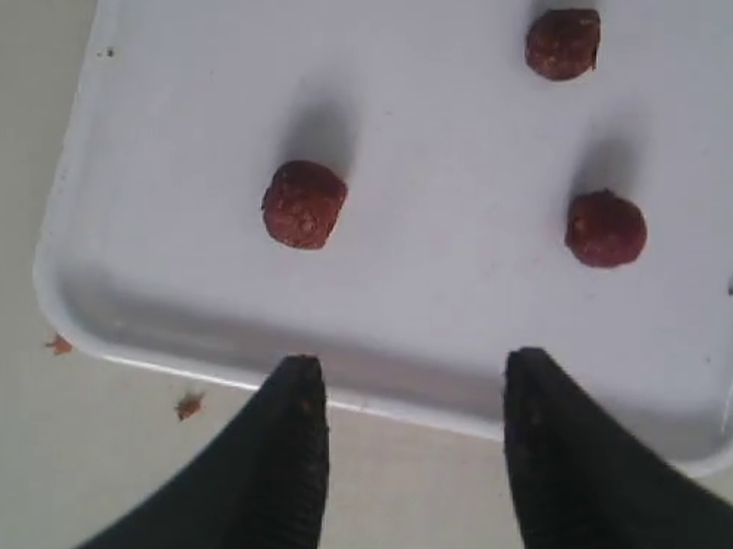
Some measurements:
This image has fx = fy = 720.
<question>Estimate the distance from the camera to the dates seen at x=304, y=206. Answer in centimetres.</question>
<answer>23.0</answer>
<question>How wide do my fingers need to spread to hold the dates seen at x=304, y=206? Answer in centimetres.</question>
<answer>2.4</answer>
